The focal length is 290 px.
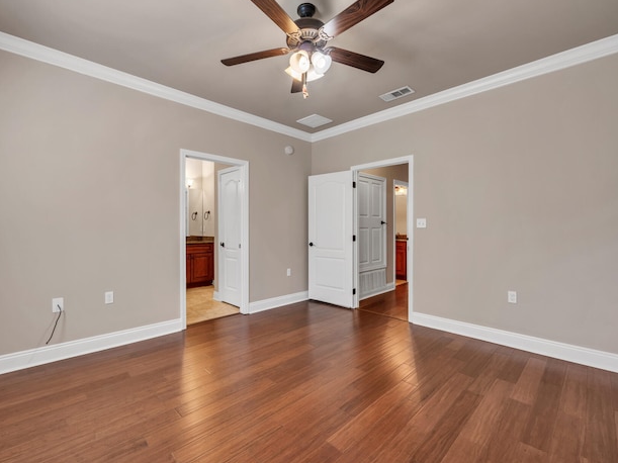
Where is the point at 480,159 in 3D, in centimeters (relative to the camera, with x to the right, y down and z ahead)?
(194, -82, 336)

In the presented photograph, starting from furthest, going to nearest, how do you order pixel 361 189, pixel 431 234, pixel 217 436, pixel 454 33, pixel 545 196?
pixel 361 189
pixel 431 234
pixel 545 196
pixel 454 33
pixel 217 436

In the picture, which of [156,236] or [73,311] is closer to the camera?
[73,311]

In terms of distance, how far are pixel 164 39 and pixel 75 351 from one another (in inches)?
119

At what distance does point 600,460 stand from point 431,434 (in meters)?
0.85

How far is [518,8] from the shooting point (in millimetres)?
2206

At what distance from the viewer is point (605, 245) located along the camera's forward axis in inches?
105

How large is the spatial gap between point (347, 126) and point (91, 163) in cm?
341

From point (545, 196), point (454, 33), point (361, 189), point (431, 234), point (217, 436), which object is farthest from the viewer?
point (361, 189)

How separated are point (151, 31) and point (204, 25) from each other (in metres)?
0.48

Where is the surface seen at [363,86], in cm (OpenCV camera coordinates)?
(62, -167, 338)

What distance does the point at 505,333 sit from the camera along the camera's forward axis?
3.17 meters

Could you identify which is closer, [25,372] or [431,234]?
[25,372]

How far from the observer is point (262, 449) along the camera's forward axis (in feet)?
5.52

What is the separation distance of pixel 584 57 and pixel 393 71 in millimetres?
1669

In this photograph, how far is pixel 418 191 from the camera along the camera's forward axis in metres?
3.85

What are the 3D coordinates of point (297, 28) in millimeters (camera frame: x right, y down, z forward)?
(-78, -1387, 2000)

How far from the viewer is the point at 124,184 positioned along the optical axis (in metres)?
3.14

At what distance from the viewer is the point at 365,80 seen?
323 centimetres

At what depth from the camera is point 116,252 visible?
3.10 m

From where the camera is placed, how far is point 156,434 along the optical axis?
5.87ft

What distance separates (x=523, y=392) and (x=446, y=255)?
5.39 feet

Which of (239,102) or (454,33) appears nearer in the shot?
(454,33)
